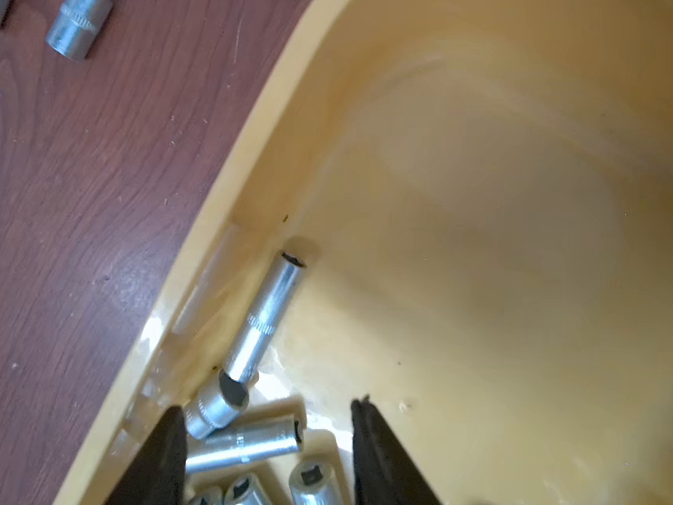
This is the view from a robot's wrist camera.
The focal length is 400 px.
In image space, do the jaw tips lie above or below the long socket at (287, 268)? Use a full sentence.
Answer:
In the photo, the jaw tips are below the long socket at (287, 268).
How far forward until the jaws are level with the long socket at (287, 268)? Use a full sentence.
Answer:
The long socket at (287, 268) lies ahead of the gripper tips, along the gripper axis, by 5.3 cm.
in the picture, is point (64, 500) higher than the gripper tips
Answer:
No.
